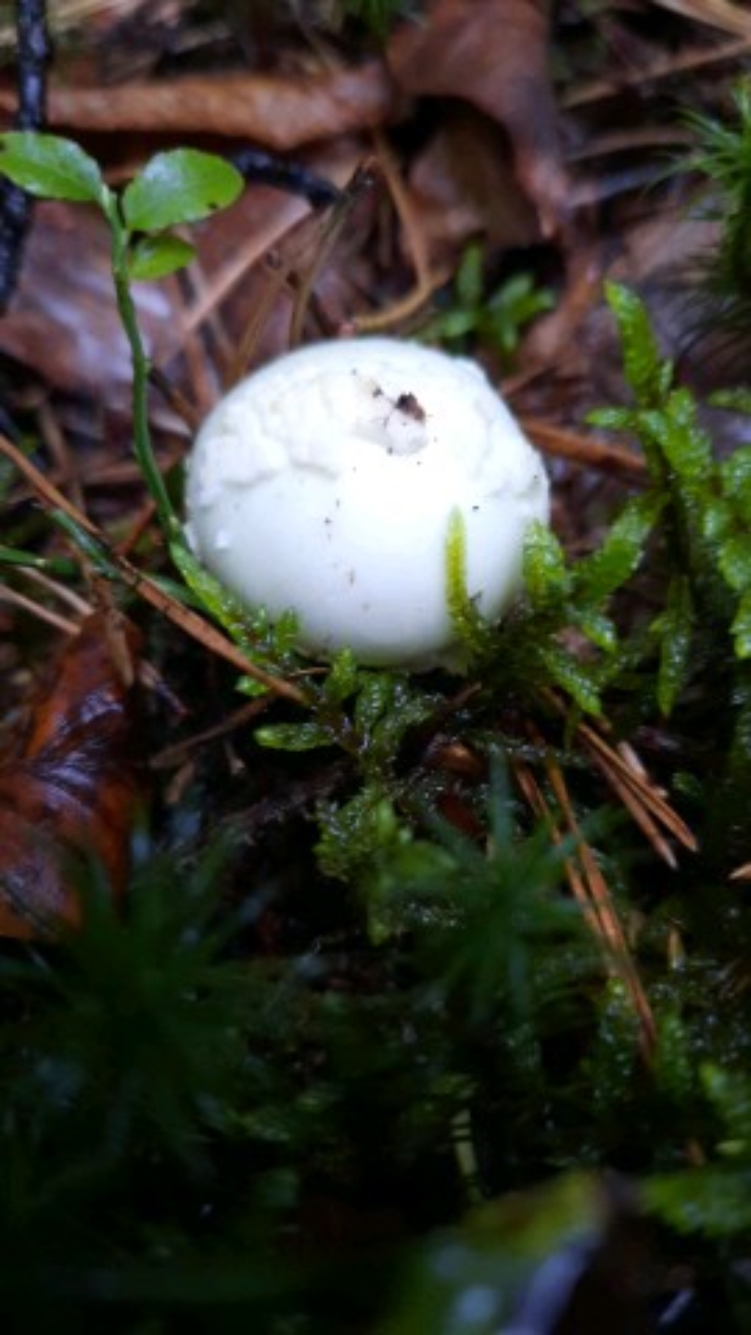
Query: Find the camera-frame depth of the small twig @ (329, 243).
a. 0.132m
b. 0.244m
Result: b
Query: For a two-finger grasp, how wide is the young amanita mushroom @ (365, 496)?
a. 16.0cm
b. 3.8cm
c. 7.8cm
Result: b
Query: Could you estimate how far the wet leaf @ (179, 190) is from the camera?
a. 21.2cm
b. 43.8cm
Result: a
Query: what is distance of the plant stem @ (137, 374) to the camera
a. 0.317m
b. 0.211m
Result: b
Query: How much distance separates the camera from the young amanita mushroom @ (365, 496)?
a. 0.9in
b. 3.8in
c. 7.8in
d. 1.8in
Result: c
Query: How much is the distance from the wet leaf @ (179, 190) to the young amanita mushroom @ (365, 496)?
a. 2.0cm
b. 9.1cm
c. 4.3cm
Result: c
